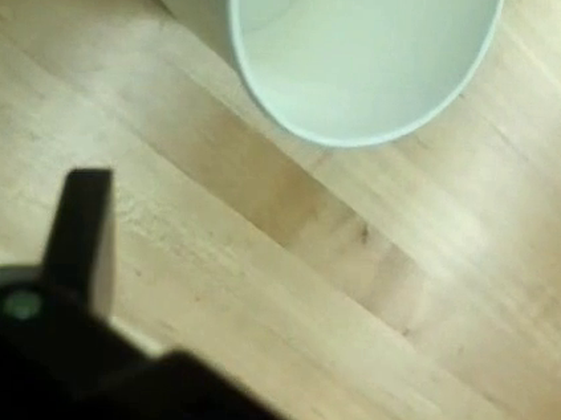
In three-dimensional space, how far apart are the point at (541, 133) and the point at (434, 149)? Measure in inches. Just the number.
2.0
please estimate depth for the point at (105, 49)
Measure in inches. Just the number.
11.8
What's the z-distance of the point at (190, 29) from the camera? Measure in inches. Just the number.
11.3
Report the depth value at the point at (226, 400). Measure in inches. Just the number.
3.6
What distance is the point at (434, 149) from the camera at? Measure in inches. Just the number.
14.7
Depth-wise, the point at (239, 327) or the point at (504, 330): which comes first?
point at (239, 327)
